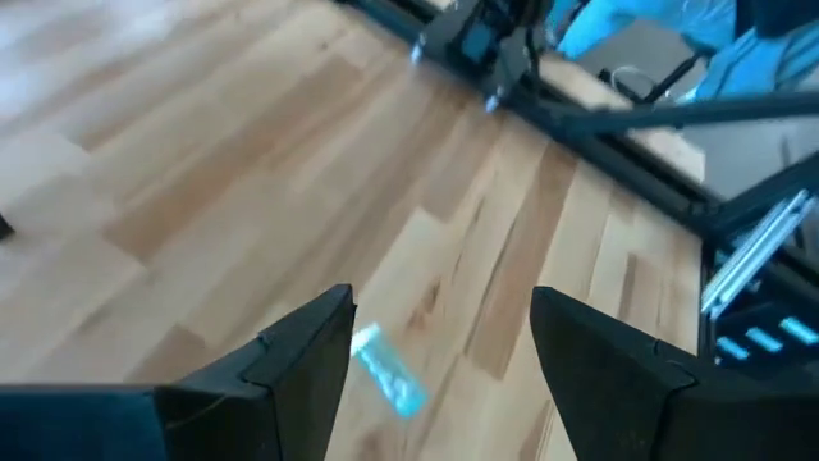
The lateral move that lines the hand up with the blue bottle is 3.8 cm to the left.
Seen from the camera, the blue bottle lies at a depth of 29.6 cm.
